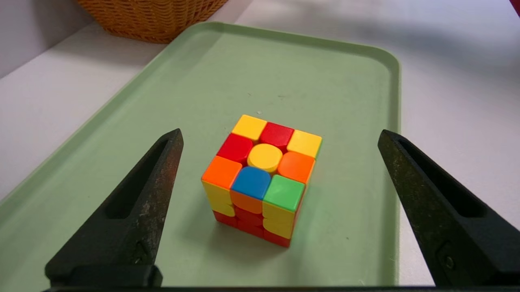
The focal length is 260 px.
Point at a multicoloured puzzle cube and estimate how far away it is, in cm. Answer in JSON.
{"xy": [262, 179], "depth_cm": 14.4}
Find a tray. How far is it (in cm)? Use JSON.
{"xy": [203, 81], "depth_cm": 28.7}
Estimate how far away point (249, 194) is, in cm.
13.9
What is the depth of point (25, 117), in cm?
25.9
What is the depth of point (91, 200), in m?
0.198
